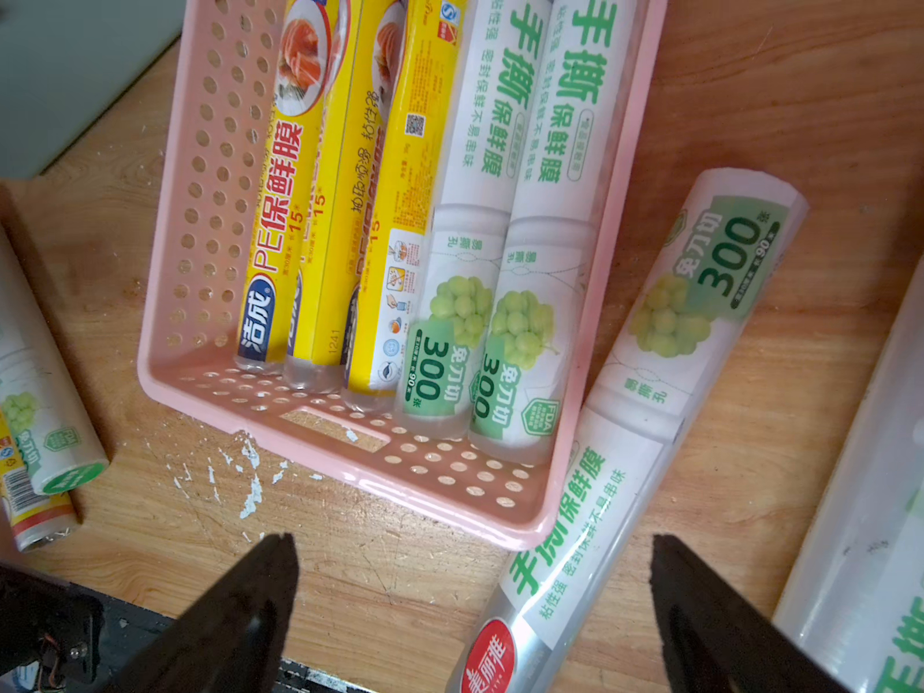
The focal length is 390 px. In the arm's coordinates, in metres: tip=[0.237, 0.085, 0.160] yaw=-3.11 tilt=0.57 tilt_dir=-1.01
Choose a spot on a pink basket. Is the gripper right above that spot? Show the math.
Pink basket: at (496, 499)
Spot straight below the gripper: (547, 450)
Error right in the image ≈ -0.020 m
Error up in the image ≈ -0.016 m
Image right, in the arm's axes = (cos(yaw), sin(yaw)) = (cos(-3.11), sin(-3.11)) = (-1.000, -0.032)
Image up, in the arm's axes = (-sin(yaw), cos(yaw)) = (0.032, -1.000)
Move = error right · image right + error up · image up = -0.020 · (-1.000, -0.032) + (-0.016) · (0.032, -1.000) = (0.019, 0.017) m
Goal = tip + move = (0.237, 0.085) + (0.019, 0.017) = (0.256, 0.102) m
Distance to move = √(0.019² + 0.017²) = 0.025 m
Lined up (within 0.02 m)? 0.025 ≥ 0.02, so no
